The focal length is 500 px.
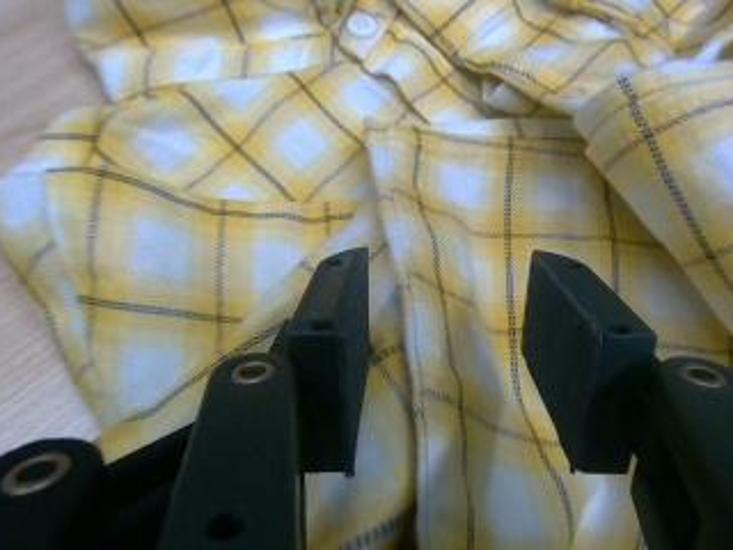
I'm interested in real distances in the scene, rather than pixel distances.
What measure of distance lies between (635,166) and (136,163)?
0.461 ft

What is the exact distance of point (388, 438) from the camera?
94 millimetres

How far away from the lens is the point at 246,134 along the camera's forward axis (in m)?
0.159

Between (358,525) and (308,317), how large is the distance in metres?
0.041

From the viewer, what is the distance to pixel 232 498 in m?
0.051

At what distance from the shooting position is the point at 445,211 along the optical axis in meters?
0.136

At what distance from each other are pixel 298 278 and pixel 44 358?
68 millimetres

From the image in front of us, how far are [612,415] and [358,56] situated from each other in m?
0.143

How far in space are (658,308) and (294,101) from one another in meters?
0.125

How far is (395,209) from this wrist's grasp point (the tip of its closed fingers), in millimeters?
28

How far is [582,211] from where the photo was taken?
0.144 meters

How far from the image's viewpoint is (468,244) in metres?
0.132

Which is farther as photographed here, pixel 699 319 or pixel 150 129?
pixel 150 129

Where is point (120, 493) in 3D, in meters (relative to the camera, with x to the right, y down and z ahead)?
(-0.030, 0.027, 0.063)

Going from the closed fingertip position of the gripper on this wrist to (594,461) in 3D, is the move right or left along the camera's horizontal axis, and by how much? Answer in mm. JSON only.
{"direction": "right", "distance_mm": 18}

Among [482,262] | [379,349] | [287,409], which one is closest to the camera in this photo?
[287,409]

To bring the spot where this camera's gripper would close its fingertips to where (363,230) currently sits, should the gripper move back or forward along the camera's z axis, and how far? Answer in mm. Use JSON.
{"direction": "forward", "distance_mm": 22}

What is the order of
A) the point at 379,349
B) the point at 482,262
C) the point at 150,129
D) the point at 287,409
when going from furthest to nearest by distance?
the point at 150,129
the point at 482,262
the point at 379,349
the point at 287,409

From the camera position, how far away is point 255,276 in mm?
129

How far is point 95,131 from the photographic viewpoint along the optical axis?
0.488 feet

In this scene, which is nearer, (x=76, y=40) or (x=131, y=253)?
(x=131, y=253)

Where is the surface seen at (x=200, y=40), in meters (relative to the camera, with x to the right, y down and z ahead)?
(-0.054, -0.078, 0.168)

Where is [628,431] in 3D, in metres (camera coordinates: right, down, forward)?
(0.040, 0.024, 0.072)

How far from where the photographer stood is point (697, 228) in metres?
0.118

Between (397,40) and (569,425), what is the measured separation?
0.143 m

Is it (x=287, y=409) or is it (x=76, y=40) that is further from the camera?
(x=76, y=40)

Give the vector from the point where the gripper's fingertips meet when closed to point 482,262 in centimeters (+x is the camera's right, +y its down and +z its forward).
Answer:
(1.3, -1.1, 1.7)
